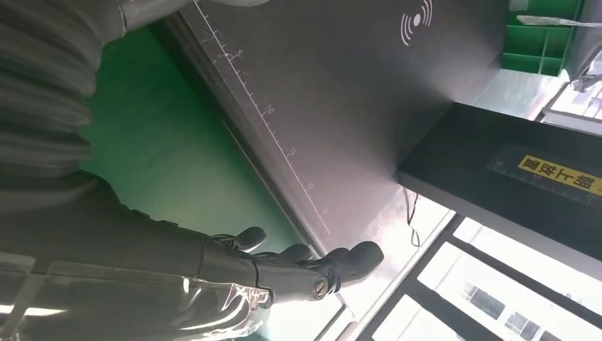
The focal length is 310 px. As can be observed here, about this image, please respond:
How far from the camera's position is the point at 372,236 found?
481 millimetres

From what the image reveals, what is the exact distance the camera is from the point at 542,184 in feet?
0.974

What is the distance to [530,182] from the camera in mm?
303

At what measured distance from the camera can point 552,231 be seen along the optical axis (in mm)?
270

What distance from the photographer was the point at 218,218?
0.946ft

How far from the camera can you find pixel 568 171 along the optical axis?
29.4 cm

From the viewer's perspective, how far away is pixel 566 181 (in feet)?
0.949

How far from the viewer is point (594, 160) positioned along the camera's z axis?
0.290 metres

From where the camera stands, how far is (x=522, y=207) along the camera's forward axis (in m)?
0.293
